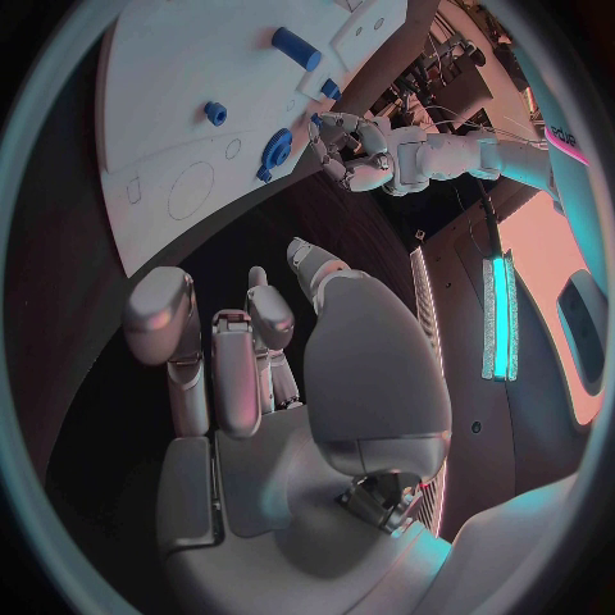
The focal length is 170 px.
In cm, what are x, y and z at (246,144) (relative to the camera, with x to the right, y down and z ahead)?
(-7.1, -16.3, 17.2)

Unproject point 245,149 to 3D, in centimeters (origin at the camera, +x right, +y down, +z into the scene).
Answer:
(-7.4, -16.2, 17.8)

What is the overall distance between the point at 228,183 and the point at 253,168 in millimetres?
49

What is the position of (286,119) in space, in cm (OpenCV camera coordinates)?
(-2.5, -21.7, 19.2)

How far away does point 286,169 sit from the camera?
1.174 feet

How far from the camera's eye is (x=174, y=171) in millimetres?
111

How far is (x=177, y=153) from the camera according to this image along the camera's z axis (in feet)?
0.329

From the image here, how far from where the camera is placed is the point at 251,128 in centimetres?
15.5

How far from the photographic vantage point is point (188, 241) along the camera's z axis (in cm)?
23.5

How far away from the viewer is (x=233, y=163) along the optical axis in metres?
0.181

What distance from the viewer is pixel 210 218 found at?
0.255 meters

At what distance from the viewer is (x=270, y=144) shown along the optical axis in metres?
0.208

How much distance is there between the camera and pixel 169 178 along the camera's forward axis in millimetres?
112

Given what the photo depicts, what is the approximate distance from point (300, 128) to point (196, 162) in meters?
0.211

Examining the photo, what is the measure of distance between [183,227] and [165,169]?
8.7 cm

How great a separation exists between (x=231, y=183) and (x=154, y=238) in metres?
0.123
